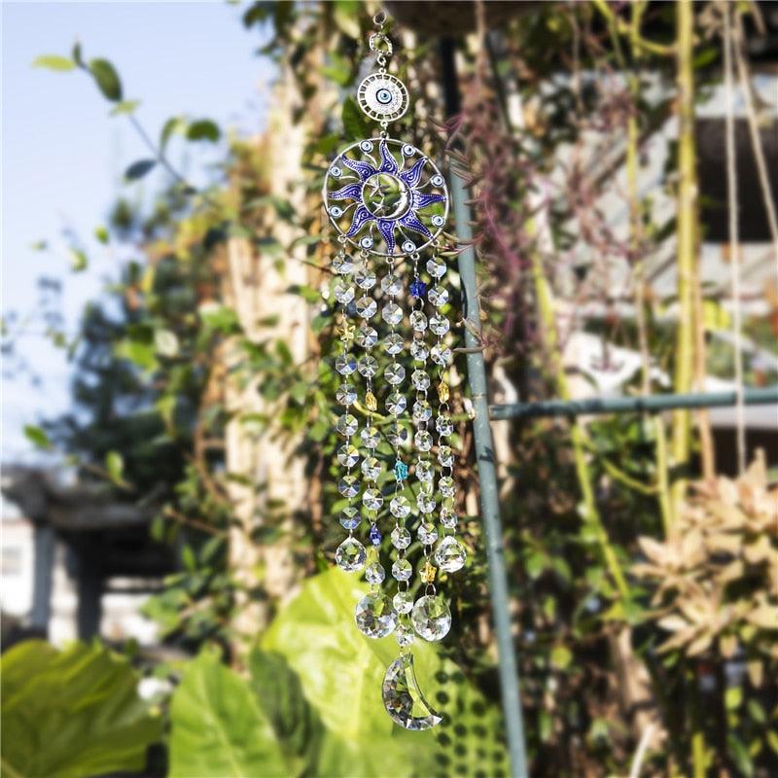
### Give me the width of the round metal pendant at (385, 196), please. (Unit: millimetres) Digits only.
85

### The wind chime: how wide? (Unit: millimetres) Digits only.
71

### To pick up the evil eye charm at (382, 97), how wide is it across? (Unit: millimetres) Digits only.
36

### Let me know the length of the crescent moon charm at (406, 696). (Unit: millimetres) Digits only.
47

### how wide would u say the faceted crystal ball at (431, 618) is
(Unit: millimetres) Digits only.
25

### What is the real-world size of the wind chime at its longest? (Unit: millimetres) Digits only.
474

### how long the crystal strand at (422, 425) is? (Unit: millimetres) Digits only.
215

